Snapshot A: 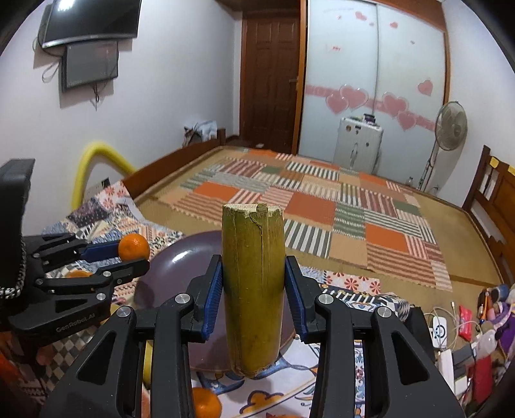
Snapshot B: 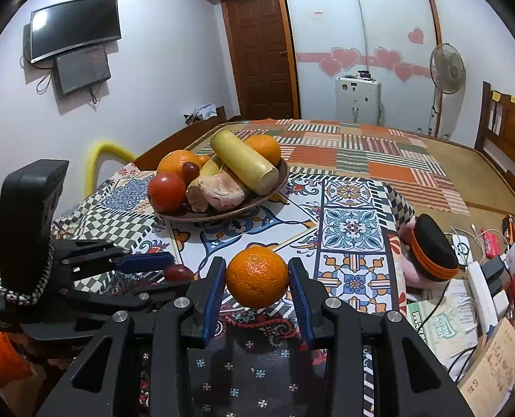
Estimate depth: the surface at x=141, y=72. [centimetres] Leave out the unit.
122.3
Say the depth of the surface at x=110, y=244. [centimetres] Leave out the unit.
16.4
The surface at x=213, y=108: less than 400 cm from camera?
yes
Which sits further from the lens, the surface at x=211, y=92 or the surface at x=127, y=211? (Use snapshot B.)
surface at x=211, y=92
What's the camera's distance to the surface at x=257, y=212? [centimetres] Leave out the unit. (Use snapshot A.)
9.6
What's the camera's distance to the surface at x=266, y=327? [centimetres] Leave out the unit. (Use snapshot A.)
10.0
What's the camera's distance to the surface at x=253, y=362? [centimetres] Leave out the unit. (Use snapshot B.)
11.4
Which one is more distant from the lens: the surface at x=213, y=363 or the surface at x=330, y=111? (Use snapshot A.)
surface at x=330, y=111
